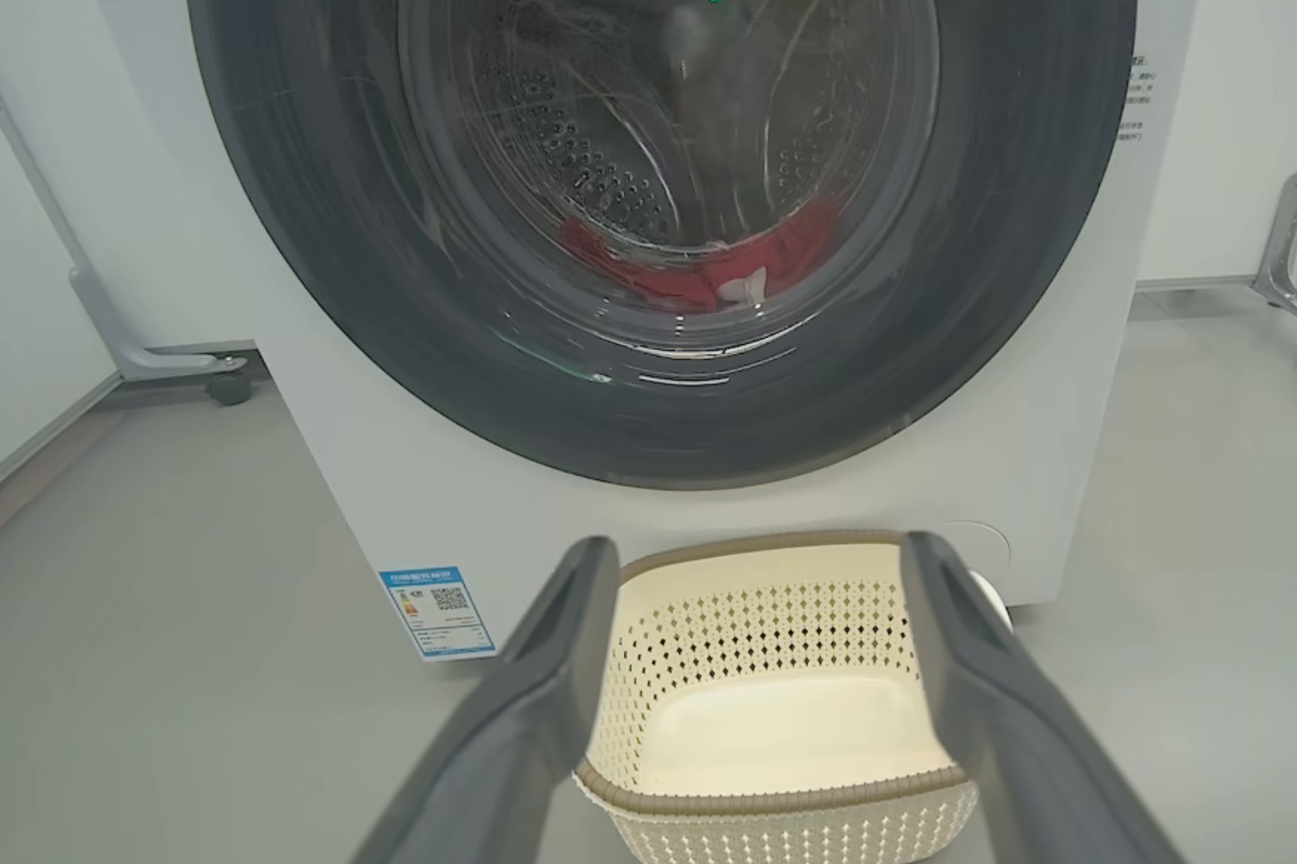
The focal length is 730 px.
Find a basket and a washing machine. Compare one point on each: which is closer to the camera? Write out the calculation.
Basket: at (740, 809), depth ≈ 40.2 cm
Washing machine: at (694, 169), depth ≈ 53.0 cm
Comparison: 40.2 < 53.0
Closer to the camera: basket
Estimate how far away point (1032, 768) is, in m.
0.070
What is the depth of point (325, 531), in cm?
86.9
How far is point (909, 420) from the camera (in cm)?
49.3
